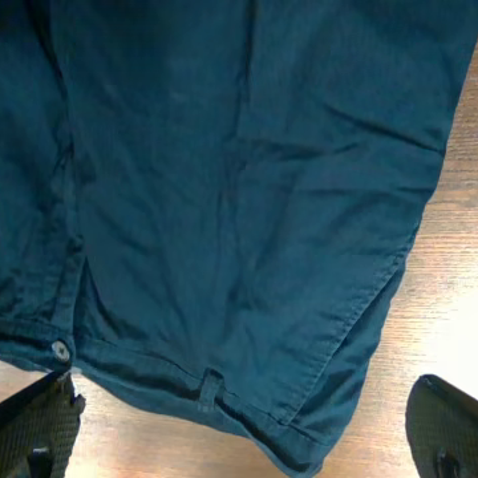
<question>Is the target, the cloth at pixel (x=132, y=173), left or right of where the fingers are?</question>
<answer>Left.</answer>
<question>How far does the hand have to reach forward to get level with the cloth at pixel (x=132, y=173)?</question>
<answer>Approx. 0.207 metres.</answer>
